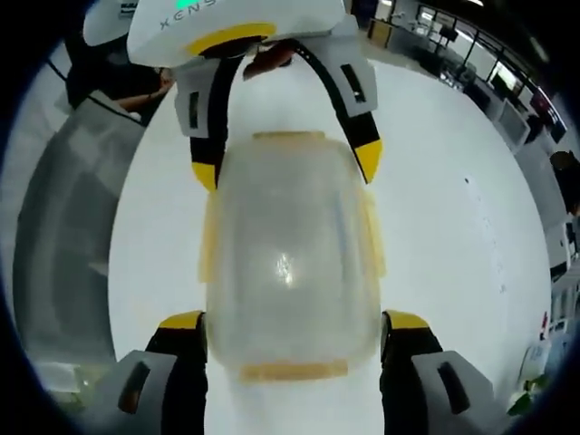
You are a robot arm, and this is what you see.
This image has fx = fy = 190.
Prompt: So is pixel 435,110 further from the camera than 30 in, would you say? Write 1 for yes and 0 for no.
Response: 0

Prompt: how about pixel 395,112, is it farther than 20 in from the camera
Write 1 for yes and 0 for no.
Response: 0

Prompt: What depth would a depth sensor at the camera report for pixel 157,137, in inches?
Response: 10.1 in.

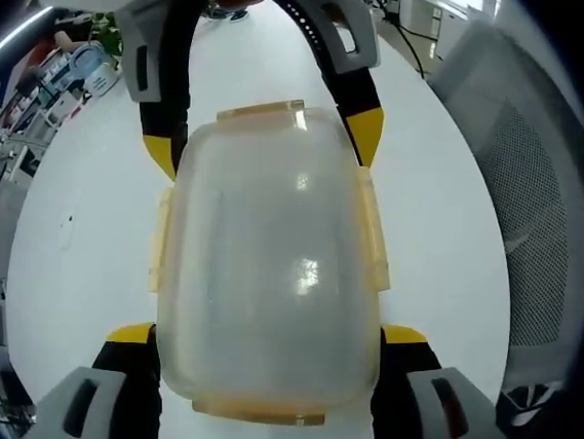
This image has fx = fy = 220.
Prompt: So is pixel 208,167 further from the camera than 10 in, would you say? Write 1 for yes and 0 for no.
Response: 0

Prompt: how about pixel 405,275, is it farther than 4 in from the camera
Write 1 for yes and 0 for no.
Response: 1

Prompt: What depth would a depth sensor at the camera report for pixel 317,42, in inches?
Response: 2.9 in.

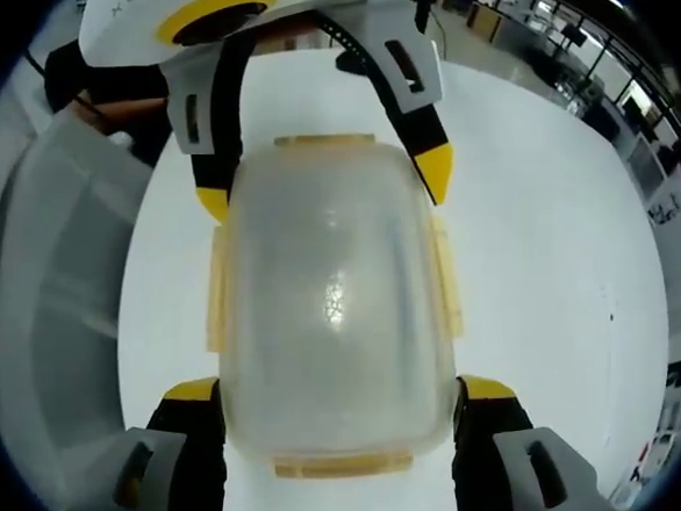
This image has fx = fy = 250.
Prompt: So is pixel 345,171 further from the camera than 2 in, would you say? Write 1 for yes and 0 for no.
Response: 1

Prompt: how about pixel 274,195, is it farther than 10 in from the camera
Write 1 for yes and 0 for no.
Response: 0

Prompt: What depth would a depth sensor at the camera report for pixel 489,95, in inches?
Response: 12.0 in.

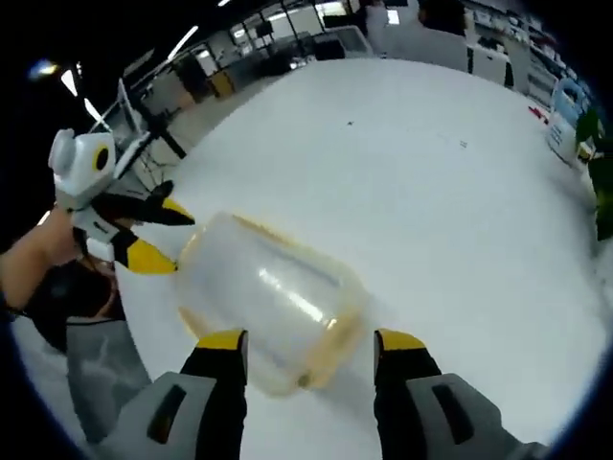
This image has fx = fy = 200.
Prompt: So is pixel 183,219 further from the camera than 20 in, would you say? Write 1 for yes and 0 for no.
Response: 0

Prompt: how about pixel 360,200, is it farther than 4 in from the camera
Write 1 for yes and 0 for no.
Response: 1

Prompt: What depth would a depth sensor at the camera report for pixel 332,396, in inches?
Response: 5.8 in.

